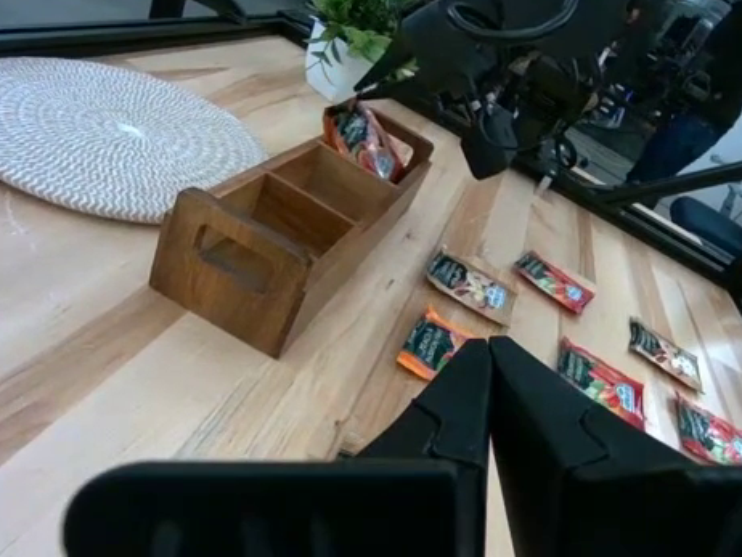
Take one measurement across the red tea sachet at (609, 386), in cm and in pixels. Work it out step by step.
True span ≈ 7.3 cm
Endpoints: (559, 355), (642, 407)
Span in pixels = sqrt((642 - 559)^2 + (407 - 355)^2) = 98 px
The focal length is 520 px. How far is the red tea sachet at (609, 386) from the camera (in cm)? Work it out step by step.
Depth = focal length * true span / span in pixels = 520 * 7.3 / 98 = 38.7 cm
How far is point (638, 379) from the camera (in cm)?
43.2
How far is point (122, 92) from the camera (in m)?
0.388
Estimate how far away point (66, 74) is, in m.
0.372
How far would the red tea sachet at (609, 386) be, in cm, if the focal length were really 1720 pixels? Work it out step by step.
Depth = focal length * true span / span in pixels = 1720 * 7.3 / 98 = 128.1 cm
